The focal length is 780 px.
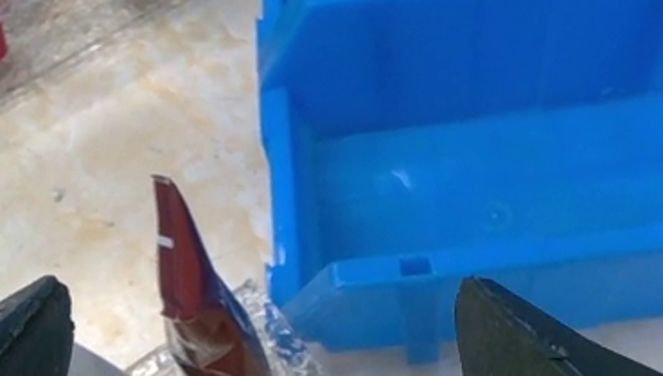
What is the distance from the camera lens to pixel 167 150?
46.8 cm

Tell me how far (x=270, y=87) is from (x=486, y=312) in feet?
0.945

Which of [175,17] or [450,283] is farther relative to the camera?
[175,17]

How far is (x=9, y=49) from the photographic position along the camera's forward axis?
506 mm

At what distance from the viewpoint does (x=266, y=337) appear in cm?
31.2

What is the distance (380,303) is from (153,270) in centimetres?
15.9

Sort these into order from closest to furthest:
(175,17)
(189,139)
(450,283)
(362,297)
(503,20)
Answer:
(450,283) → (362,297) → (503,20) → (189,139) → (175,17)

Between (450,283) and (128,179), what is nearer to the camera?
(450,283)

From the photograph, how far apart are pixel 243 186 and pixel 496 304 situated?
0.330 metres

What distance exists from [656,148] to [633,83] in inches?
1.47

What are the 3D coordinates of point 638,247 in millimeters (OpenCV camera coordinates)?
(108, 21, 281)

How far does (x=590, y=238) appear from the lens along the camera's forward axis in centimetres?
28.5

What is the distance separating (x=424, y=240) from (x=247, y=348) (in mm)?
165

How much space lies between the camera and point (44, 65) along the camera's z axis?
1.638 feet

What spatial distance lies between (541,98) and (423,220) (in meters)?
0.095

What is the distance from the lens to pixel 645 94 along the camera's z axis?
436 mm

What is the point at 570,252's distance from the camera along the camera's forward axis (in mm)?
284

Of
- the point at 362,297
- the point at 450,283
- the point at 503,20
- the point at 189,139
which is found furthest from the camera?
the point at 189,139

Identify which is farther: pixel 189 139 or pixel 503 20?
pixel 189 139

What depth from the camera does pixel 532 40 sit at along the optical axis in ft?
1.287

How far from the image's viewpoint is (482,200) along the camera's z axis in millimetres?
422

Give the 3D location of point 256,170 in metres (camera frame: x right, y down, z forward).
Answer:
(-0.045, -0.011, 0.452)

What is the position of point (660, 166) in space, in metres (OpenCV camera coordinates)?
(0.172, -0.011, 0.417)
